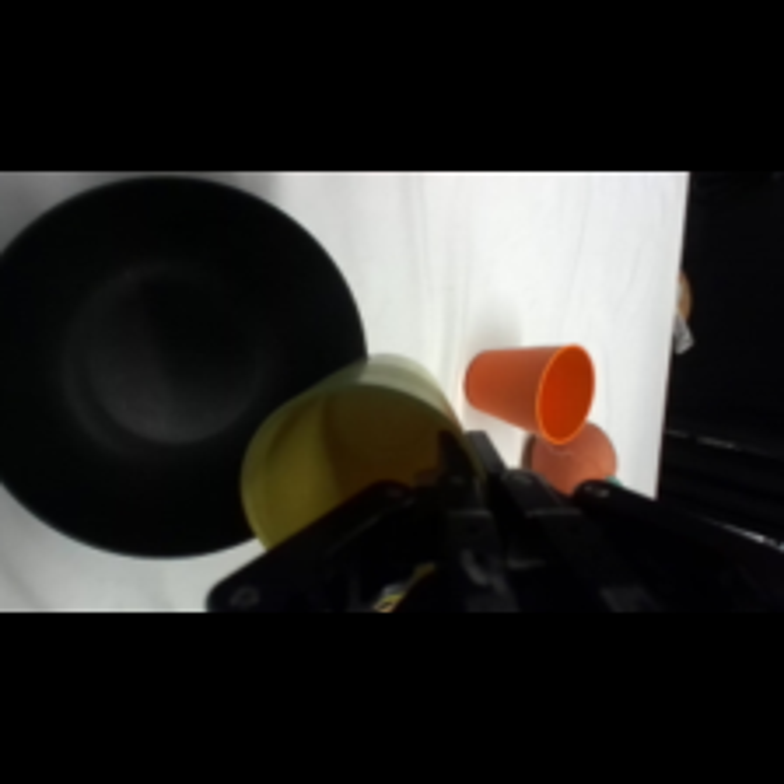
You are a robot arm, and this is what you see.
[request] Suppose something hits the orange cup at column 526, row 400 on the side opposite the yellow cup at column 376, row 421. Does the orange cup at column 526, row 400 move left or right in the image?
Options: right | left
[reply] left
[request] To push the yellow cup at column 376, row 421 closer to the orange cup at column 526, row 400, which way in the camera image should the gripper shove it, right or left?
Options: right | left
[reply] right
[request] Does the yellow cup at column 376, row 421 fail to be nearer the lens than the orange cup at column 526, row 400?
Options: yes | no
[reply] no
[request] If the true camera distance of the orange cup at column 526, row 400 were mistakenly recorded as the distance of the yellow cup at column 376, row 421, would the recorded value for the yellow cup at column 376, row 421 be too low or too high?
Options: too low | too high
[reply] too high
